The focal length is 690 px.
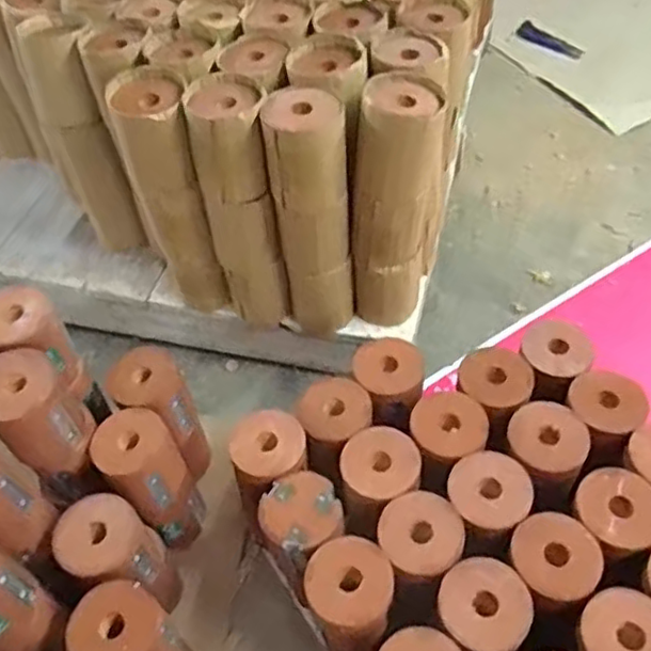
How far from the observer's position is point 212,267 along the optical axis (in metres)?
0.86

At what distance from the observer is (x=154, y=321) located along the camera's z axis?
1002mm

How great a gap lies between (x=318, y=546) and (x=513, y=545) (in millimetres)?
178

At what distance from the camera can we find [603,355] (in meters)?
0.99

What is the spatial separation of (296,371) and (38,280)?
0.39 meters

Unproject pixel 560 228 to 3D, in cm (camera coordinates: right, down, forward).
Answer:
(39.3, -16.1, 115.9)

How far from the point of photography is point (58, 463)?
2.270 ft

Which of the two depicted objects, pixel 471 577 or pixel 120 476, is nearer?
pixel 471 577

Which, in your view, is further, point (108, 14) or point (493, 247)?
point (493, 247)

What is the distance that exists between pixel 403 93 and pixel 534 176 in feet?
2.00

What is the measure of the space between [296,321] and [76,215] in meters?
0.41

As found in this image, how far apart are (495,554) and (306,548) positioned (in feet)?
0.56

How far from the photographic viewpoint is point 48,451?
0.66 meters

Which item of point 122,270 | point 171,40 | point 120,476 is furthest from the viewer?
point 122,270

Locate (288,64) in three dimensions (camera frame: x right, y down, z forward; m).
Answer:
(-0.039, -0.279, 0.742)

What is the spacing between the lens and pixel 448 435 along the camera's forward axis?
2.326 ft

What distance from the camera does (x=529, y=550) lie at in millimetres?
627

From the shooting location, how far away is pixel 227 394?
1000mm

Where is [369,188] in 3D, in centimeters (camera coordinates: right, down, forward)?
(4.7, -14.5, 73.2)

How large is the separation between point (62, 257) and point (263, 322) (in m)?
0.33

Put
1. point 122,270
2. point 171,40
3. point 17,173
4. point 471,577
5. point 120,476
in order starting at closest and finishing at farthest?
point 471,577 < point 120,476 < point 171,40 < point 122,270 < point 17,173

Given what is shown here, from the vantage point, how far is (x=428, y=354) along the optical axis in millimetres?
1010
